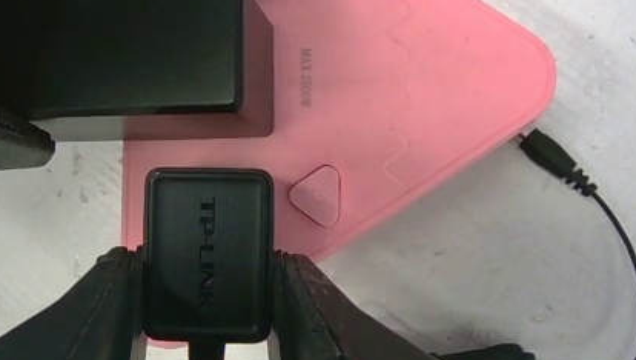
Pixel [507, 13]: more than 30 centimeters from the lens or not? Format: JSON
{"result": false}
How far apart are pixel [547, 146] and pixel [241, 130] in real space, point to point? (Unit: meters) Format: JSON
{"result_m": 0.106}
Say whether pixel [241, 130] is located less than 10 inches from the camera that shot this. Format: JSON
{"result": true}
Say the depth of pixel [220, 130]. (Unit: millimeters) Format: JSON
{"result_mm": 159}
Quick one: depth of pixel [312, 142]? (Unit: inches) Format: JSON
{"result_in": 7.0}
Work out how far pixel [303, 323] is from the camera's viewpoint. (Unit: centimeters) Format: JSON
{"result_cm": 10.3}
